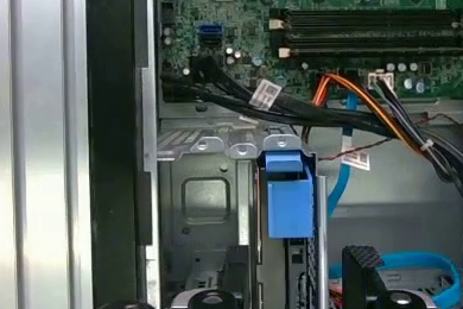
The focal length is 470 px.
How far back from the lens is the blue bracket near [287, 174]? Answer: 0.219 metres.
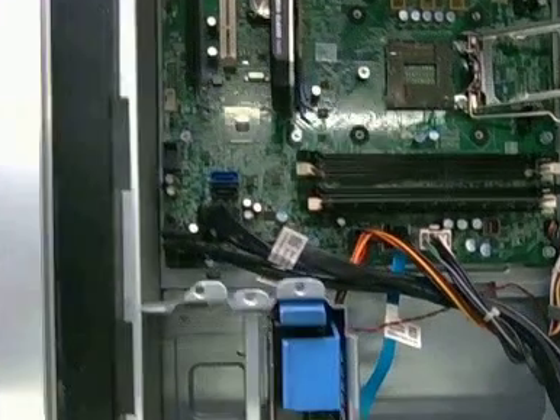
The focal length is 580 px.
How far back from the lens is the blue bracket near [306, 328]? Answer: 0.211 metres.
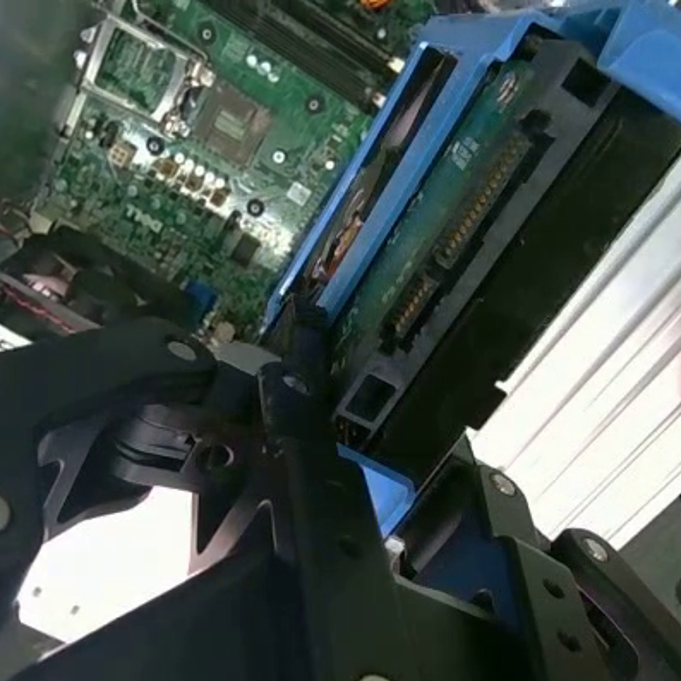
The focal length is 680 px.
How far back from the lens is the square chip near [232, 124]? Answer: 0.426 metres.
